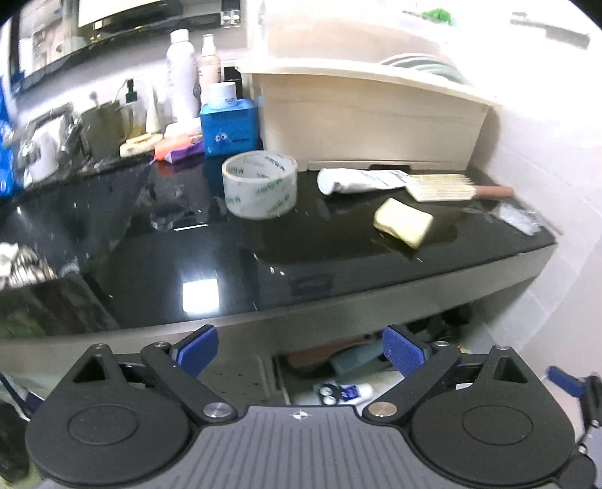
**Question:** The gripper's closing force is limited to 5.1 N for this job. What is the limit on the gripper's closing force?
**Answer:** 5.1 N

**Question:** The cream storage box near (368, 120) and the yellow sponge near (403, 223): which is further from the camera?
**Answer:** cream storage box

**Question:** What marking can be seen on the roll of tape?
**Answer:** The roll has green printing on a pale background.

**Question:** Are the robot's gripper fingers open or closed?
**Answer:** Open

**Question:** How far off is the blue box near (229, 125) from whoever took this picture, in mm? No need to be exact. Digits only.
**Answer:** 390

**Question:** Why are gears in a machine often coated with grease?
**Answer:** Grease reduces friction and wear between the moving teeth.

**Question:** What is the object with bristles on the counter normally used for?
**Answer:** It is normally used for brushing or scrubbing things.

